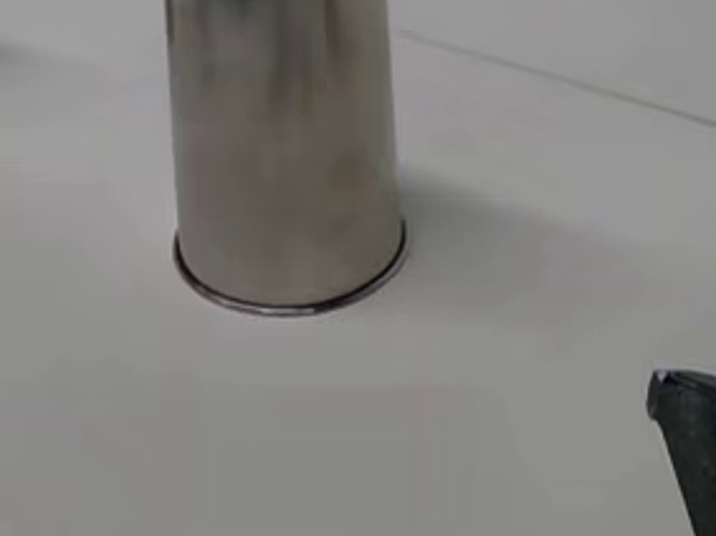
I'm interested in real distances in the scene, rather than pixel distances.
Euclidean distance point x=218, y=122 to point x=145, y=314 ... 50 mm.
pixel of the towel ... Not in the image.
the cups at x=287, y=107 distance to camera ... 206 mm.
